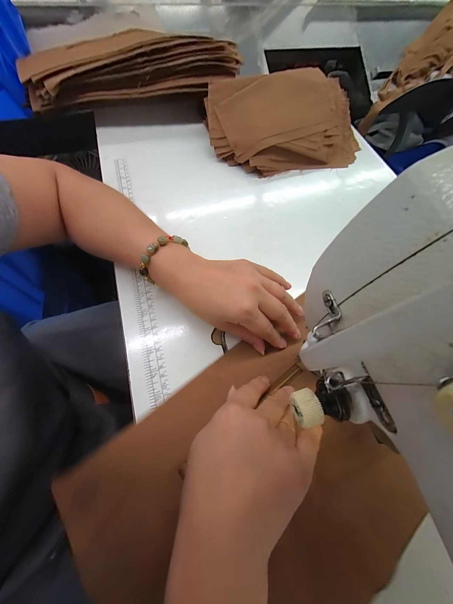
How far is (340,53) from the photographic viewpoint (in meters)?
0.663

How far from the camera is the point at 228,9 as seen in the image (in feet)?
1.936

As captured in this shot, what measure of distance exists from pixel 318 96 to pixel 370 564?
60.8 cm

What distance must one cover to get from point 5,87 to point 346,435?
0.740 metres

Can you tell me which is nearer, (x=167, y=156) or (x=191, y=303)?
(x=191, y=303)

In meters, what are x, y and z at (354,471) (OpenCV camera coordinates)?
(0.128, 0.168, 0.214)

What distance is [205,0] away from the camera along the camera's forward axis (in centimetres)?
58.1

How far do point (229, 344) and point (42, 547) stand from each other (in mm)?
342

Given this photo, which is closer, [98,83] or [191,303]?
[191,303]

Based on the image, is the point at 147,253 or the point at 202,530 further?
the point at 147,253

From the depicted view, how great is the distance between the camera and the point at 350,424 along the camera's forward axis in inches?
9.30

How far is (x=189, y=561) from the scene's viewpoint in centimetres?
12.1

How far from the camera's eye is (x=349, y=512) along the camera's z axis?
0.635ft

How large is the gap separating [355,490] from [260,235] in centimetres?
43.2

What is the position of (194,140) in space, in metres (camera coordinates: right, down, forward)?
(-0.063, -0.313, 0.419)

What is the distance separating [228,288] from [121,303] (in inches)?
6.12

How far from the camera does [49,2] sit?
0.511 m

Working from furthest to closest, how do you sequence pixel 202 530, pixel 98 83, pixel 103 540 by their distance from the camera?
1. pixel 98 83
2. pixel 103 540
3. pixel 202 530

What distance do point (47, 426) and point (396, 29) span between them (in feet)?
4.476

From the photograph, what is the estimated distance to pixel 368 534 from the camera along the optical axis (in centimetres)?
18.7

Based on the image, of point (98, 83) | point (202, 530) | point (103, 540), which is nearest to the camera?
point (202, 530)

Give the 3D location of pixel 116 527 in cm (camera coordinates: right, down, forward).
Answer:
(-9.5, 19.5, 18.6)

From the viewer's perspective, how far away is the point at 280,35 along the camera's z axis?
2.068 feet
